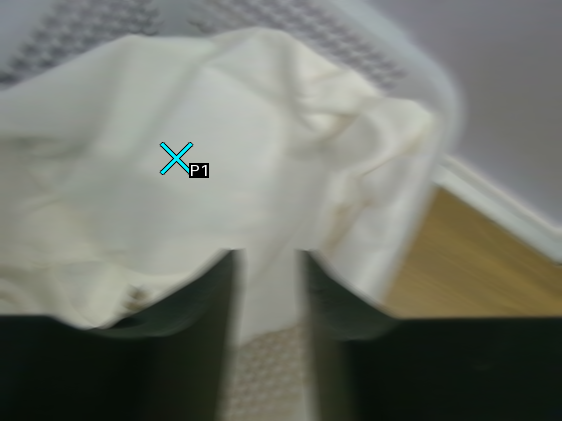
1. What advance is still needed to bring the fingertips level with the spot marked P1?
11.9 cm.
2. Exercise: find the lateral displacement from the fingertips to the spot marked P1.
Left by 7.5 cm.
